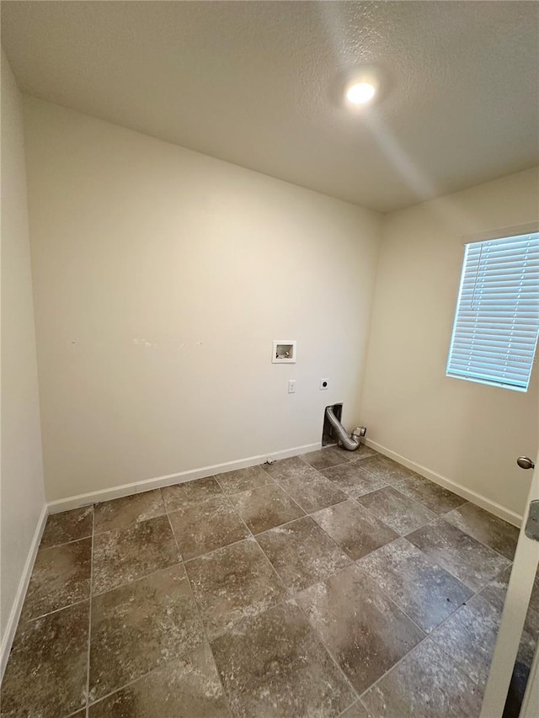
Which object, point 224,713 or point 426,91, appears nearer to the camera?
point 224,713

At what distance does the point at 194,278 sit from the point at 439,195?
2.28 m

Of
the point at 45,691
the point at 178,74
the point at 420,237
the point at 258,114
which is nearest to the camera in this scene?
the point at 45,691

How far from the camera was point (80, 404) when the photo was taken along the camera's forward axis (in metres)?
1.79

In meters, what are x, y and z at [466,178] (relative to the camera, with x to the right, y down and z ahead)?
(1.52, -1.39, 2.02)

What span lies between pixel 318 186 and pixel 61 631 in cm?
326

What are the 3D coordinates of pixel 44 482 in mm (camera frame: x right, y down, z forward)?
(-1514, 832, 1760)

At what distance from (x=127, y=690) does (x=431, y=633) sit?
4.31 ft

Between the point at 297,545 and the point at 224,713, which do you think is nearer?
the point at 224,713

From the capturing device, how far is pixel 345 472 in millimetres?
2510

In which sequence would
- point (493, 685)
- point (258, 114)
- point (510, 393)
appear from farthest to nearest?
1. point (510, 393)
2. point (258, 114)
3. point (493, 685)

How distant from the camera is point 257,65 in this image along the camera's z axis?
1.21m

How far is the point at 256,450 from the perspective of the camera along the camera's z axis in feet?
8.39

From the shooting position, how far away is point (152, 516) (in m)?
1.85

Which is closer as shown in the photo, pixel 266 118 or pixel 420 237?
pixel 266 118

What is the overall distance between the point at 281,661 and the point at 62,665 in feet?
2.87

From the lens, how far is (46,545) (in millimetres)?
1574

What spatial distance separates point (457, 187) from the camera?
2.17 m

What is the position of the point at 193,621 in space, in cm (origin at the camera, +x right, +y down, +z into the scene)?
(-35, 122, 122)

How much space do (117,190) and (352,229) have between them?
82.1 inches

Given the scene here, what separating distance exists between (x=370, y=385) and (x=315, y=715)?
8.31 feet

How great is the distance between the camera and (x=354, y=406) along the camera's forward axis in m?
3.15

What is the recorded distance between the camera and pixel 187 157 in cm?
187
